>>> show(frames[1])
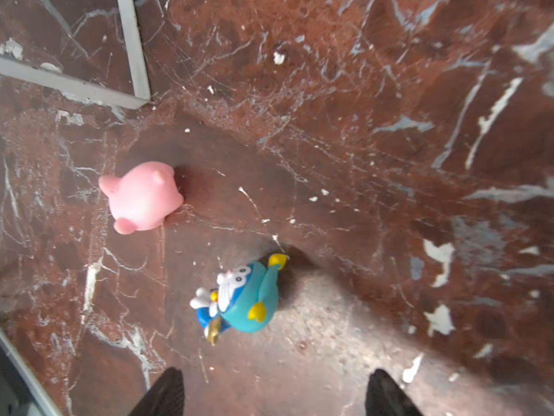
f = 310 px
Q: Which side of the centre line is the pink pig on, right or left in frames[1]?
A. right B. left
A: B
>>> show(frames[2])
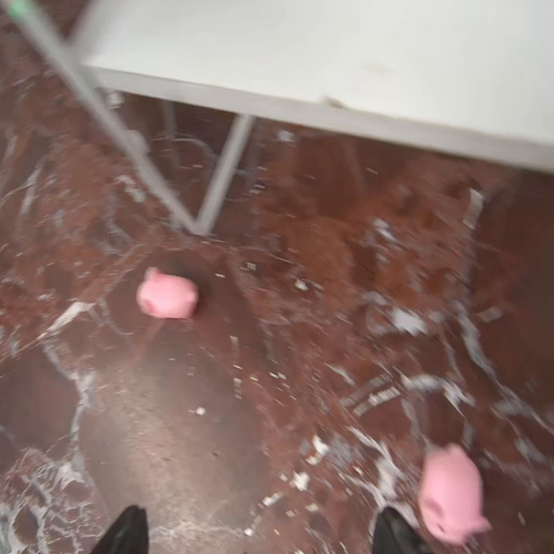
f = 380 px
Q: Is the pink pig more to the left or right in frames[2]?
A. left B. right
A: A
